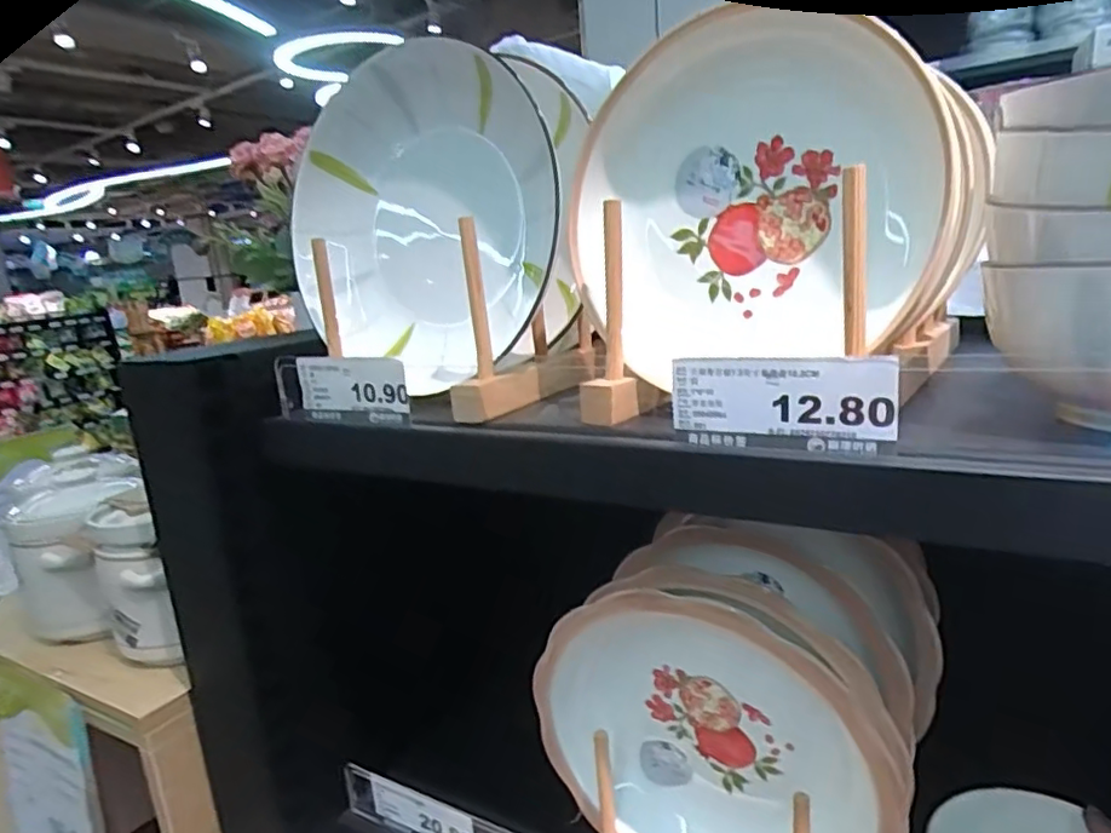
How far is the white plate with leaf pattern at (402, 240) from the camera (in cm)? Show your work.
Edge pixels: (426, 37), (426, 396)
True span ~ 22.6 cm
Apparent span = 396 - 37 = 359 px
Focal length ~ 690 px
Depth = focal length * true span / apparent span = 690 * 22.6 / 359 = 43.4 cm
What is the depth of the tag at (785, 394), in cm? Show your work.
Edge pixels: (671, 398), (900, 398)
True span ~ 9.5 cm
Apparent span = 900 - 671 = 229 px
Depth = focal length * true span / apparent span = 690 * 9.5 / 229 = 28.6 cm
